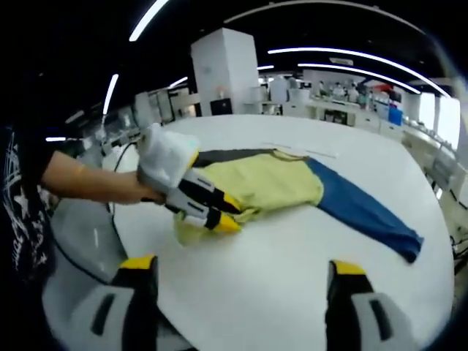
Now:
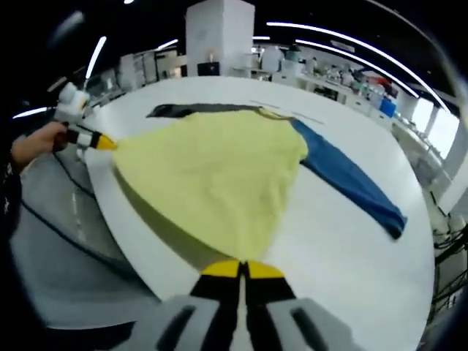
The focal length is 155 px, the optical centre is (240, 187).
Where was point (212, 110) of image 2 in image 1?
[229, 157]
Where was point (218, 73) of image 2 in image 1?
[230, 111]
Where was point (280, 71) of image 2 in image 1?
[289, 100]
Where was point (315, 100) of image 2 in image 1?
[325, 130]
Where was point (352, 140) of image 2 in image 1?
[365, 168]
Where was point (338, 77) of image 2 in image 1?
[344, 95]
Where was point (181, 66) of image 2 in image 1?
[195, 104]
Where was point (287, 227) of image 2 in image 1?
[304, 273]
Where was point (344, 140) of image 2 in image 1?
[357, 170]
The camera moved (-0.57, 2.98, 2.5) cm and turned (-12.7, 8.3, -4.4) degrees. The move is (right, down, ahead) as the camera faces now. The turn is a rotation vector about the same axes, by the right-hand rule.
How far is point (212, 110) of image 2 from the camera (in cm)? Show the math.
Same point in image 1: (229, 157)
Lens distortion: too large to triangulate
Estimated depth ≈ 43.0 cm
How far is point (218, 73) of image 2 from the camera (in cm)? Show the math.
Same point in image 1: (230, 111)
Lens distortion: too large to triangulate
Estimated depth ≈ 217.7 cm
